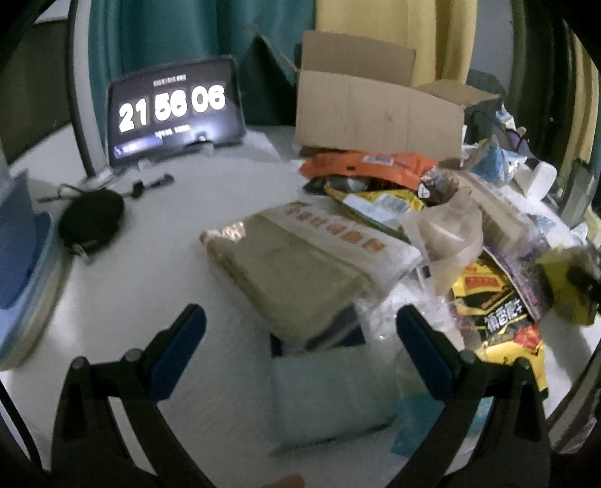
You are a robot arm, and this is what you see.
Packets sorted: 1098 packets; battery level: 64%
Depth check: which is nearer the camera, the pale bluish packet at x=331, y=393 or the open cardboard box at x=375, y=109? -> the pale bluish packet
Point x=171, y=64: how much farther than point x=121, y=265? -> 10.8 cm
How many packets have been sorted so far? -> So far, 1098 packets have been sorted.
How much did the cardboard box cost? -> Can't tell from the photo.
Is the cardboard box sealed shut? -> No, its flaps are open.
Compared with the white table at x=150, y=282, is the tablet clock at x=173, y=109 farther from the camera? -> yep
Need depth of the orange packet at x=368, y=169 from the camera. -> 21.3 cm
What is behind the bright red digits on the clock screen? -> The digits are white, on a dark screen.
